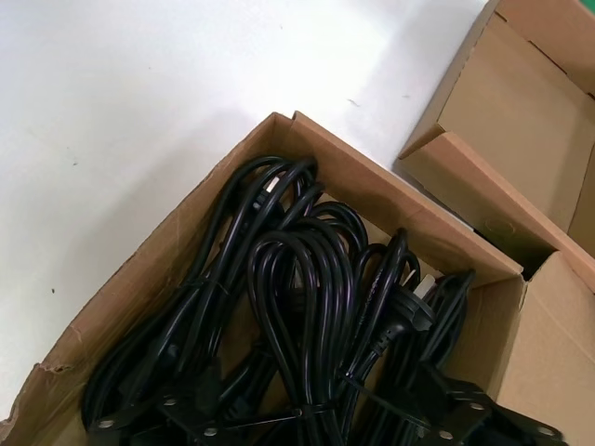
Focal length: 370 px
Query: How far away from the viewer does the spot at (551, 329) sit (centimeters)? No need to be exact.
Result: 24
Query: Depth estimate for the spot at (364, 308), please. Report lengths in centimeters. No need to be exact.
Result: 22
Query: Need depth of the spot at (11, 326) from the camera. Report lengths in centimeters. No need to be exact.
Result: 20
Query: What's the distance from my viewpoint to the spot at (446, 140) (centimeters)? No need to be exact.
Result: 23
